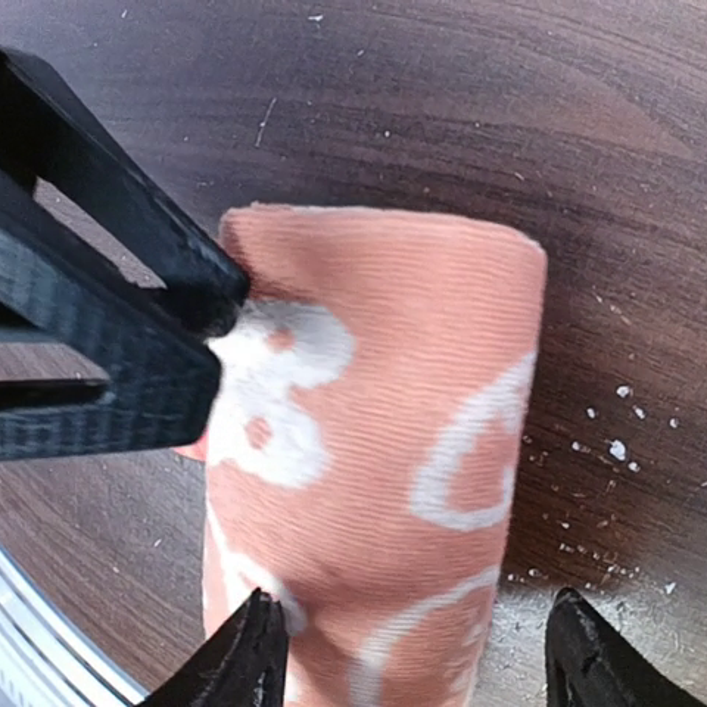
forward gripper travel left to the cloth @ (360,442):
1 cm.
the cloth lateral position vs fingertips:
Left: 1 cm.
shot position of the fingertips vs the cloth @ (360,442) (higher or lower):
Lower.
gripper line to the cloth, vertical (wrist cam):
Up: 4 cm.
